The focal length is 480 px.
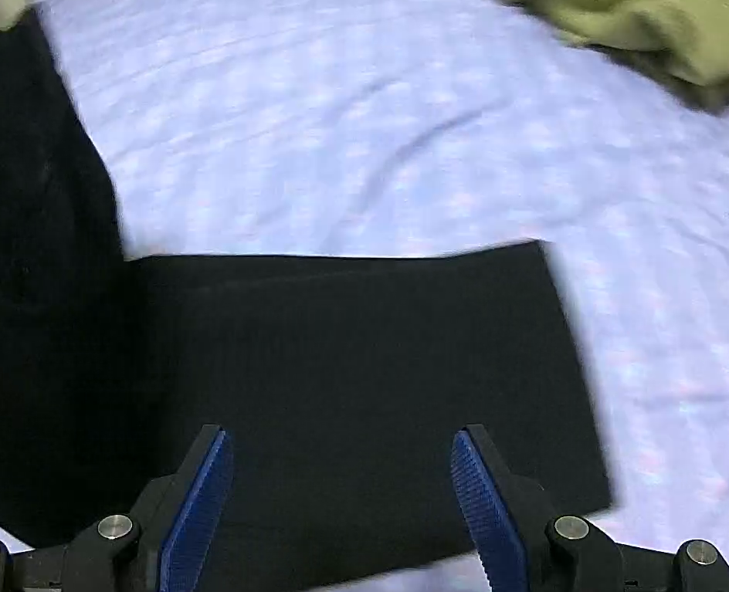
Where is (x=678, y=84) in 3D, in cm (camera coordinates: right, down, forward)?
(46.4, -30.9, 53.7)

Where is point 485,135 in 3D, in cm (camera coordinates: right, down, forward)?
(12.9, -17.0, 47.6)

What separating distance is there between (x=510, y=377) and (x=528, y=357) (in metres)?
0.02

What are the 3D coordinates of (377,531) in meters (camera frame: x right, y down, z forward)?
(0.009, 0.147, 0.274)

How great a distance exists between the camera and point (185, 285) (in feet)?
1.21

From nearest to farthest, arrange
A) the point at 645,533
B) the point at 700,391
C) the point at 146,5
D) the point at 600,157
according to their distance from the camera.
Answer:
the point at 645,533 → the point at 700,391 → the point at 600,157 → the point at 146,5

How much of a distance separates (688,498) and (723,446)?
56mm

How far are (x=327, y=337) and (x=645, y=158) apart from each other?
1.311 ft

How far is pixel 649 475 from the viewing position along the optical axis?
0.940 feet

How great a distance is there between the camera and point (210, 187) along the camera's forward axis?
453 mm

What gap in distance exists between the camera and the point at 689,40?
1.468 ft

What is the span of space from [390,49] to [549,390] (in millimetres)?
480

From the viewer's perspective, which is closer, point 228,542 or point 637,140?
point 228,542

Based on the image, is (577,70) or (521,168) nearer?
(521,168)

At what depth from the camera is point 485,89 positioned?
1.701 feet

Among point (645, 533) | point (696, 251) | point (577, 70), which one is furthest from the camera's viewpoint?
point (577, 70)

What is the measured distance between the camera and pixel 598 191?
0.42 m

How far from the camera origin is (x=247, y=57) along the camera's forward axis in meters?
0.59

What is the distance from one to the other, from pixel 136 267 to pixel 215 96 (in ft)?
0.91

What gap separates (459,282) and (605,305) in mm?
128

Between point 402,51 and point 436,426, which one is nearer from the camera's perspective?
point 436,426

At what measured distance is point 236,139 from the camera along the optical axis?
491mm

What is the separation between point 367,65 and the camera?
0.56 meters
